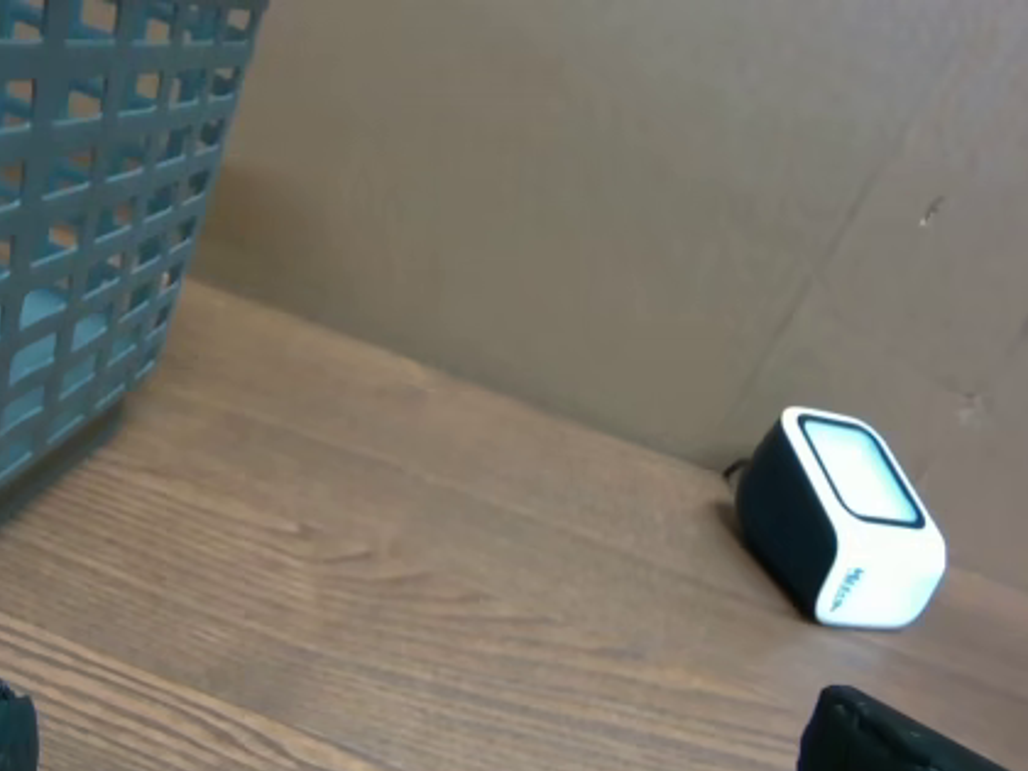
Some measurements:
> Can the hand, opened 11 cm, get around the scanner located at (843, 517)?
no
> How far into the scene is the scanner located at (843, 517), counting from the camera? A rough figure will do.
about 46 cm
